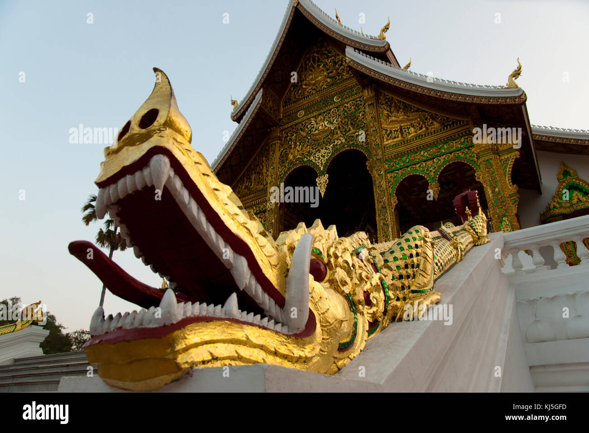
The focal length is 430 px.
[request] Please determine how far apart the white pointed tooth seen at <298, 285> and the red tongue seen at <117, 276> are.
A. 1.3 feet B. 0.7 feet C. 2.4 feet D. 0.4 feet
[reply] C
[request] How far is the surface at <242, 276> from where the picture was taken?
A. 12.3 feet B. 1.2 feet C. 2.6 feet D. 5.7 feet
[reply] D
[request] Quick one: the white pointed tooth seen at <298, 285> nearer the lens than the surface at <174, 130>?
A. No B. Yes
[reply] A
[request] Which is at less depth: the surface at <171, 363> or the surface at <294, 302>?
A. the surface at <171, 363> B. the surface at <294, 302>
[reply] A
